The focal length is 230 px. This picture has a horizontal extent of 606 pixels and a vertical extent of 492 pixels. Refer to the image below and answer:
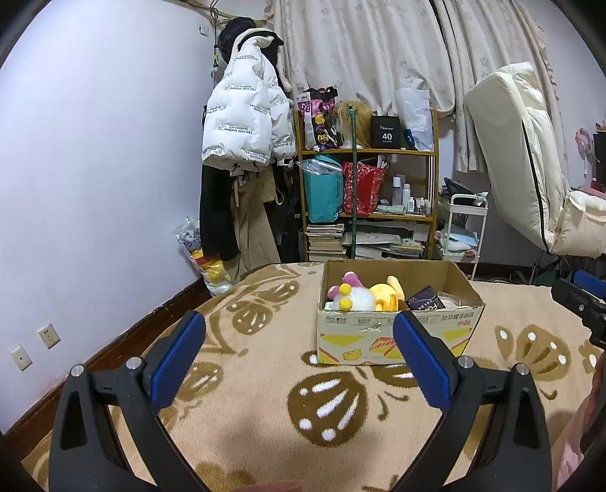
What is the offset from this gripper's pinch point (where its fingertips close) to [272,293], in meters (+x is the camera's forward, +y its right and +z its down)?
(0.408, -0.064, 0.074)

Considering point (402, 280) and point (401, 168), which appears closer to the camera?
point (402, 280)

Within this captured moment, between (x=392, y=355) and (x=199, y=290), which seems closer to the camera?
(x=392, y=355)

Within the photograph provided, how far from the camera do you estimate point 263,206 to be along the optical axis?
3.828ft

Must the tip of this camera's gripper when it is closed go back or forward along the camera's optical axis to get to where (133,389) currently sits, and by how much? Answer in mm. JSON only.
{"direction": "back", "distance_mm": 82}

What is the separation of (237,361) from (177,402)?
12.5 centimetres

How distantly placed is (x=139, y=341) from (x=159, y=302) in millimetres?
246

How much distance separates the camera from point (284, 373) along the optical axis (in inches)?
12.33

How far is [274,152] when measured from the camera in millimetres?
1005

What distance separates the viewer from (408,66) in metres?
0.852

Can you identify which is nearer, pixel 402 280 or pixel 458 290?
pixel 458 290

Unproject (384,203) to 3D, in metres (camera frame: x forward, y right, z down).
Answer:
(1.184, 0.459, -0.232)

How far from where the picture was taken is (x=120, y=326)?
829 mm

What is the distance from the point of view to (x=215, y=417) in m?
0.237

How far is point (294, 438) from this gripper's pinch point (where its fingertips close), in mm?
215

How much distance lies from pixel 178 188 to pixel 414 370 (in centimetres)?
128.4

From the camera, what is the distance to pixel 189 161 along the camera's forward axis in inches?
44.60

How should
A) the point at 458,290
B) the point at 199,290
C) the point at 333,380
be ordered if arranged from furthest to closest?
the point at 199,290, the point at 458,290, the point at 333,380

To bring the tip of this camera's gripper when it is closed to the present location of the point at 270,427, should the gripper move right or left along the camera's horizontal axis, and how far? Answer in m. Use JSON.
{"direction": "left", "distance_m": 0.037}

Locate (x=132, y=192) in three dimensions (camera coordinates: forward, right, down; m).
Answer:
(0.860, -0.775, -0.251)

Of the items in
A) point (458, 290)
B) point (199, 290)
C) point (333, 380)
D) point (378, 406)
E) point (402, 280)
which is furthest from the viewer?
point (199, 290)

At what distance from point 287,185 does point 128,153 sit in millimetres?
893

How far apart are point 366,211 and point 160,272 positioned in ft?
3.588

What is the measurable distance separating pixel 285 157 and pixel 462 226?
99.4 cm

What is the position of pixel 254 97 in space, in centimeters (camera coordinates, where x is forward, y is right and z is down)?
(80.5, -18.4, -61.3)

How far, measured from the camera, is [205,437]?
20.5cm

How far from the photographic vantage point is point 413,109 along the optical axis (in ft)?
2.889
